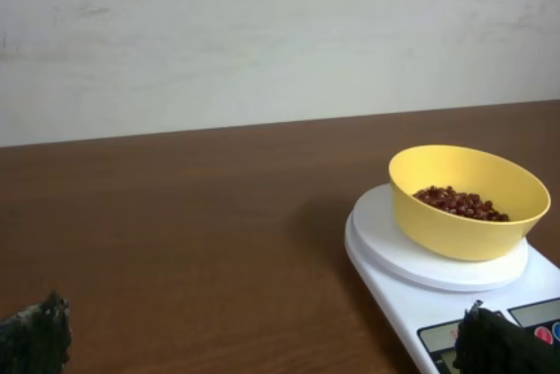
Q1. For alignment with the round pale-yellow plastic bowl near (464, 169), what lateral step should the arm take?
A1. Right: 17.8 centimeters.

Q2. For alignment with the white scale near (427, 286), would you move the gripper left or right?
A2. Right.

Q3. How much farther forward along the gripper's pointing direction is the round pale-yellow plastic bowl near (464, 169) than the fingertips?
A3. 27.9 centimeters.

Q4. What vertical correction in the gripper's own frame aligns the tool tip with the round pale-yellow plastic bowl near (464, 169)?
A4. Down: 8.9 centimeters.

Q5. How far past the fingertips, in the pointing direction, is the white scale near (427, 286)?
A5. 17.4 centimeters.

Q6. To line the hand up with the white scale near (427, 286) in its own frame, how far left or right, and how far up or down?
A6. Right: 11.6 centimeters, down: 13.6 centimeters.

